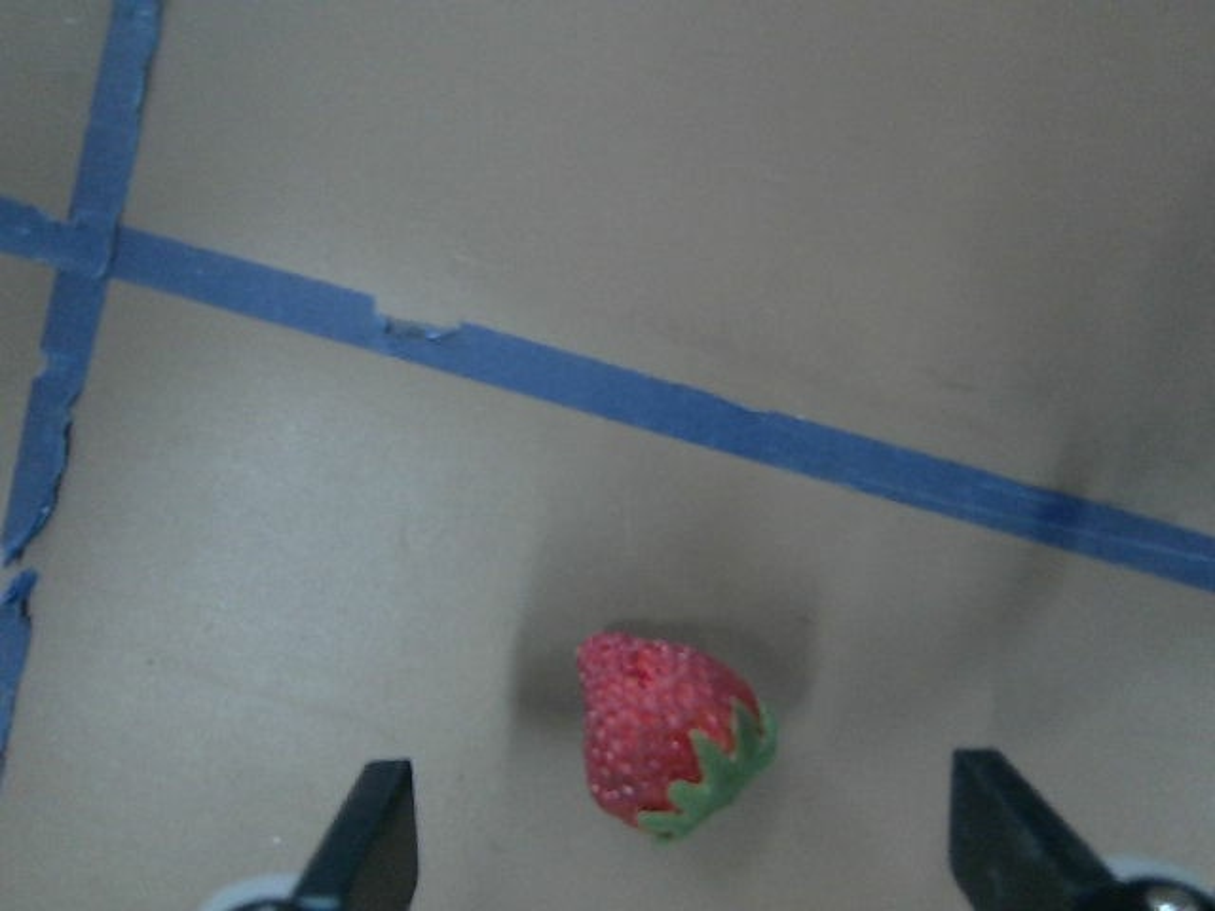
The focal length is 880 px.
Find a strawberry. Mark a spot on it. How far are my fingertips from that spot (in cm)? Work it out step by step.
Where the fingertips would meet: at (677, 775), depth ≈ 16.0 cm
Strawberry: at (676, 729), depth ≈ 14.1 cm
Forward = object depth - fingertip depth = 14.1 - 16.0 = -1.9 cm
Right of the fingertips ≈ -0.2 cm
Down from the fingertips ≈ -1.5 cm
Distance = √(forward² + right² + down²) = √((-1.9)² + (-0.2)² + (-1.5)²) = 2.4 cm
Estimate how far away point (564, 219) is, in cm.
15.9
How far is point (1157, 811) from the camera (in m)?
0.167
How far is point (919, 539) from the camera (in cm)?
16.3
